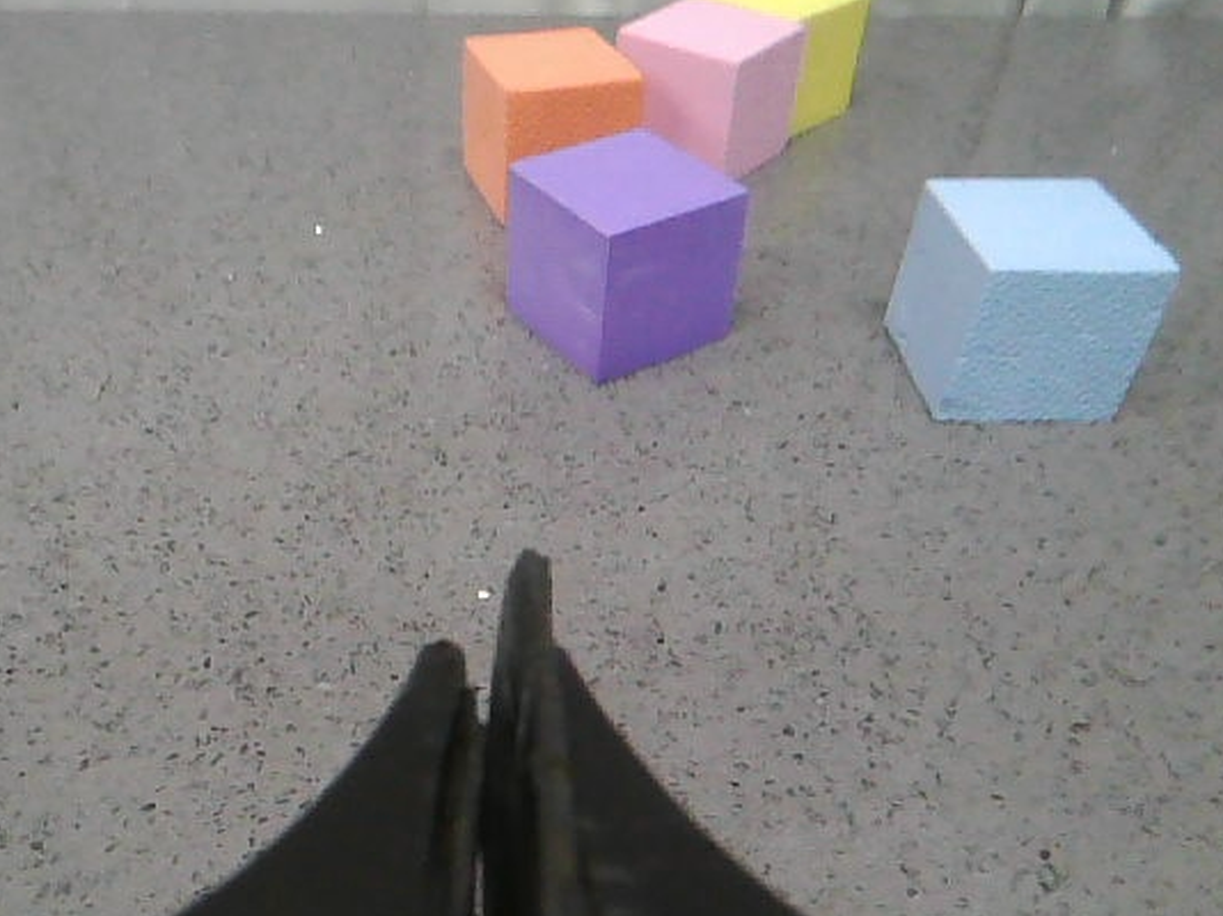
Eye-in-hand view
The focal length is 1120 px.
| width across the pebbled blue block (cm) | 8.8 |
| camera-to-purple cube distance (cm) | 36.0 |
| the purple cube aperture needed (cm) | 8.1 |
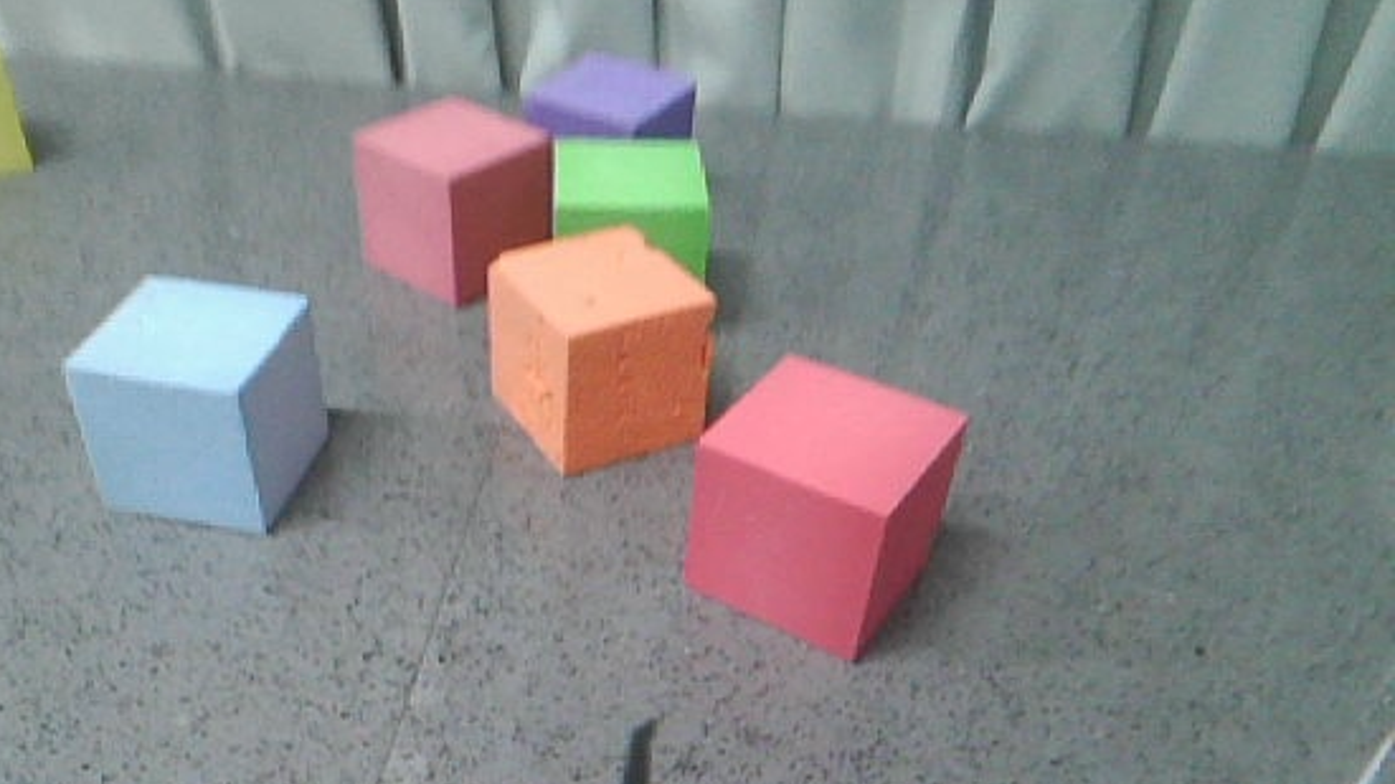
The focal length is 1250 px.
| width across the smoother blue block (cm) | 9.2 |
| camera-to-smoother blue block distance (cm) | 39.3 |
